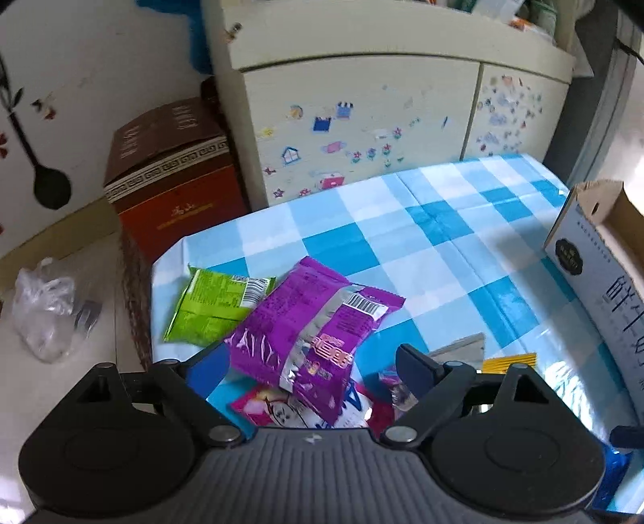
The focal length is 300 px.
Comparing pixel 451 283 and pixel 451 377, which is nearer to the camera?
pixel 451 377

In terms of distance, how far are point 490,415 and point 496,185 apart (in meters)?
0.341

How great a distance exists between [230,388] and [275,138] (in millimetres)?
207

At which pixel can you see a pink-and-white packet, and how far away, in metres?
(281, 407), 0.173 metres

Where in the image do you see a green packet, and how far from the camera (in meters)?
(213, 306), 0.220 meters

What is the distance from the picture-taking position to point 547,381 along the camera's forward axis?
0.170m

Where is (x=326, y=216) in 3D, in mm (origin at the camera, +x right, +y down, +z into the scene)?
(13, -58, 283)

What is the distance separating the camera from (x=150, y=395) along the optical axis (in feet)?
0.263

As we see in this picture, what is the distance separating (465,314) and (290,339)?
137 mm

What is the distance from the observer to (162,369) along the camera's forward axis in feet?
0.290

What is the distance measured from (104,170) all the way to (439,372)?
802 mm

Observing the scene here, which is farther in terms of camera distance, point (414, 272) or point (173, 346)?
point (414, 272)

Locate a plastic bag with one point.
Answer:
(44, 306)

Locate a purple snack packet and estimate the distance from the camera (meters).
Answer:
[314, 322], 0.183 meters

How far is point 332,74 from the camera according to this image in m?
0.211

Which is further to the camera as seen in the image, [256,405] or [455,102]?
[455,102]

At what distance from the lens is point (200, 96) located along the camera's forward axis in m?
0.526

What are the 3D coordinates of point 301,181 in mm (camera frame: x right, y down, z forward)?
(-12, -95, 290)

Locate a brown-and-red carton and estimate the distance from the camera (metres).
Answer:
(172, 173), 0.391 metres

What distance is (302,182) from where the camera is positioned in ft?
0.956

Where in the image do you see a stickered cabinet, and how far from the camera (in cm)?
[362, 113], 25.0 cm

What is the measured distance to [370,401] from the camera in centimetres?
17.3

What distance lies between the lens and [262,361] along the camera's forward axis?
0.583 ft
